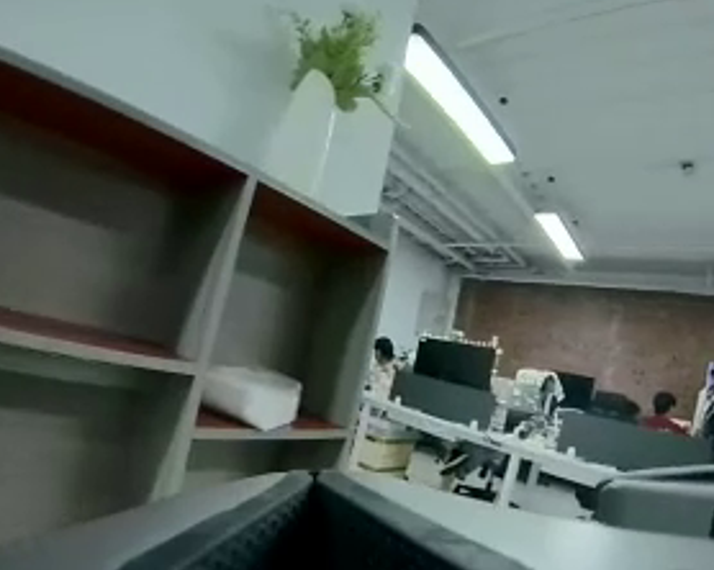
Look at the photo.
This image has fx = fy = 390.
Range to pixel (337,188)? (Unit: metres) 0.669m
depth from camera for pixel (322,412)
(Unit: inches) 22.2in
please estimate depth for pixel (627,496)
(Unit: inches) 6.1in
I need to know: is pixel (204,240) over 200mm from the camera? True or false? true
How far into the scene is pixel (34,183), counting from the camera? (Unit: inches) 12.8in
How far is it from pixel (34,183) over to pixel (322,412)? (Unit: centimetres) 48.4cm
